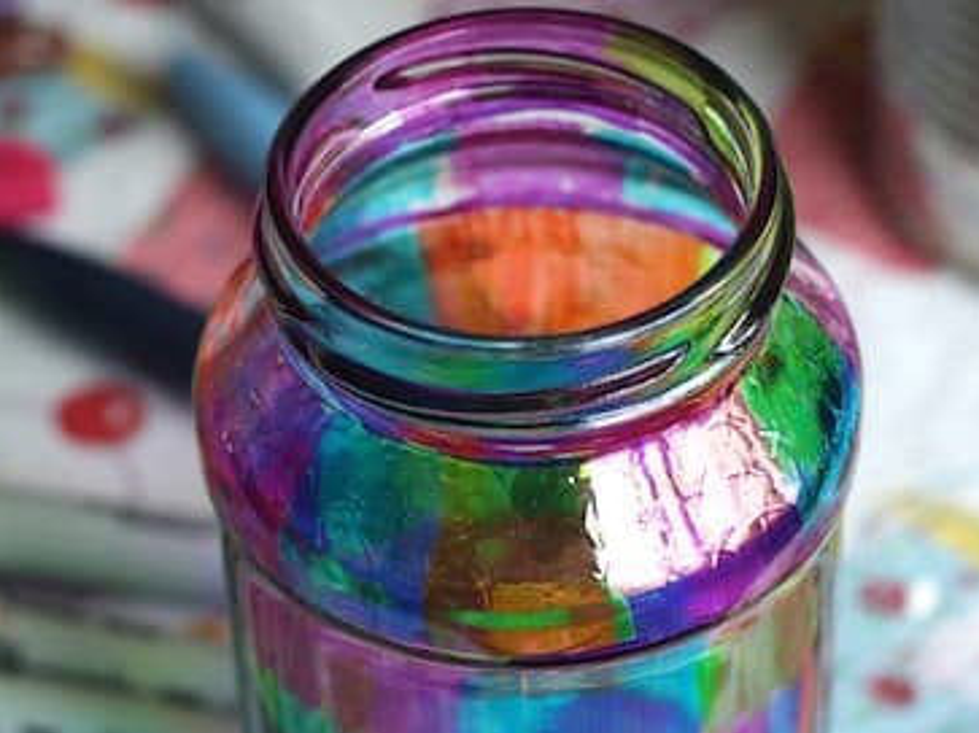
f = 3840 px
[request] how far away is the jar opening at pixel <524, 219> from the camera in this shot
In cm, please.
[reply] Approximately 51.9cm.
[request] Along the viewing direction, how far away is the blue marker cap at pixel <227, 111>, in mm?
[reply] Depth: 664mm.
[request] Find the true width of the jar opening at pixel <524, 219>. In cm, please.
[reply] Maybe 6.8cm.
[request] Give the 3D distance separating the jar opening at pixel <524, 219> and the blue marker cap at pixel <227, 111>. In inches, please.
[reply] The distance is about 6.1in.
